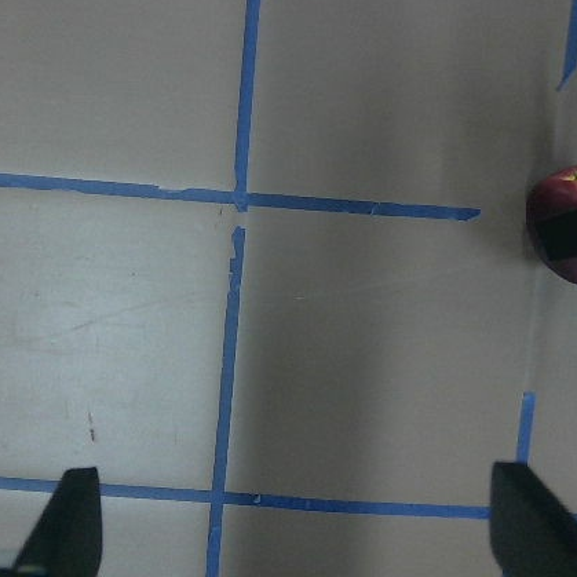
Q1. Does the hand have to go higher or lower in its camera image to point at the apple located at column 570, row 187?
A1. Head up to aim at the apple located at column 570, row 187.

Q2. How far in the gripper's pointing direction does the apple located at column 570, row 187 lie beyond the fingertips in centimeters?
A2. Around 29 centimeters forward.

Q3. Where does the apple located at column 570, row 187 sit, left or right, with respect to the gripper?
A3. I'd say right.

